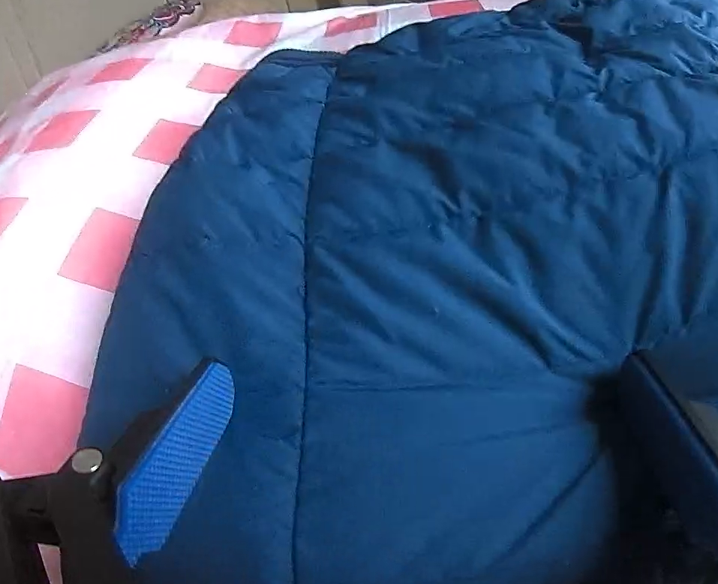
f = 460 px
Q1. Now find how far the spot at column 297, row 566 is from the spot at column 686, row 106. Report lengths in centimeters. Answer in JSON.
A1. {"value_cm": 18.2}

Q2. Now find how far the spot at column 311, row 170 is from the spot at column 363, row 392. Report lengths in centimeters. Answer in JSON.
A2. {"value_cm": 9.0}

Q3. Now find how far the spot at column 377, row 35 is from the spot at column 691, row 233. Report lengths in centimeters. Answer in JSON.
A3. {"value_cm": 37.6}

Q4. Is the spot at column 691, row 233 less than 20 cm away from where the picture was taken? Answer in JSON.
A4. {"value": true}

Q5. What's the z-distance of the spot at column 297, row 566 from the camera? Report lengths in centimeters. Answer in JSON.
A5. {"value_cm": 9.0}

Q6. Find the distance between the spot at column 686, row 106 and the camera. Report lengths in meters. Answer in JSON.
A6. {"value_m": 0.124}

